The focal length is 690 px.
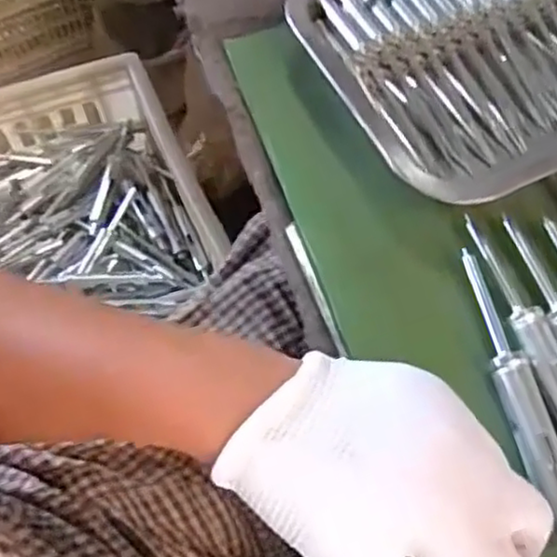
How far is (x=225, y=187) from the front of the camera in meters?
0.980

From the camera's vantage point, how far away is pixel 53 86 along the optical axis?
0.810 meters

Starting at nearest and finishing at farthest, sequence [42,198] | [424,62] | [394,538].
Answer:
[394,538] → [424,62] → [42,198]

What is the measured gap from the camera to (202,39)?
458 millimetres

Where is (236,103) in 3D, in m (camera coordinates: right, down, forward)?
(-0.025, -0.107, 0.432)

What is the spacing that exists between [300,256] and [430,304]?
7.3cm

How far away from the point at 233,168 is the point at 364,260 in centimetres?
61.5

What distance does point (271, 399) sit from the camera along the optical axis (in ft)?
0.810

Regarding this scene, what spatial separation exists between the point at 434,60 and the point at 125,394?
0.939ft

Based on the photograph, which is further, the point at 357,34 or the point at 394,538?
the point at 357,34

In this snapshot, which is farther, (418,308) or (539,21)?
(539,21)

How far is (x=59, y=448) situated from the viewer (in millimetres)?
457

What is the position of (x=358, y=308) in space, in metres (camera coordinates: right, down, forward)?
(0.044, 0.016, 0.370)

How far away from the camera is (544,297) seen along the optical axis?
1.116 feet

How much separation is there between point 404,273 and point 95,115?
0.587m

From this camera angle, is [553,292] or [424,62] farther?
[424,62]

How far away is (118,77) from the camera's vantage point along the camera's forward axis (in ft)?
2.717

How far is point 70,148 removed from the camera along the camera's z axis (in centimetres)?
85.4

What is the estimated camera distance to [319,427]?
0.239 meters

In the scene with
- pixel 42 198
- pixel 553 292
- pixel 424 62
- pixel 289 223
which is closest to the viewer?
pixel 553 292

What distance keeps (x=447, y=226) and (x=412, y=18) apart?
13.9cm

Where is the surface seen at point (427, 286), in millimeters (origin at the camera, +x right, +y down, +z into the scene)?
(79, 5, 362)

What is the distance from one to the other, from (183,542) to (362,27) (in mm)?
342
